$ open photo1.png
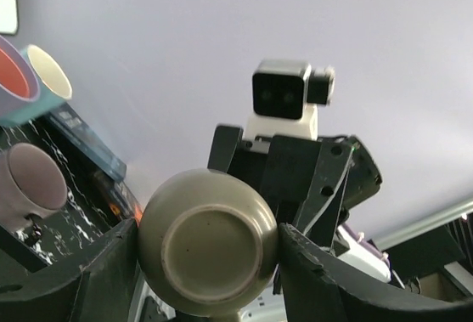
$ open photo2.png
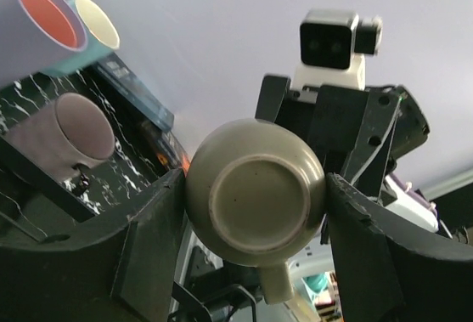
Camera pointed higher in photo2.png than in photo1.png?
no
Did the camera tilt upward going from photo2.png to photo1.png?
yes
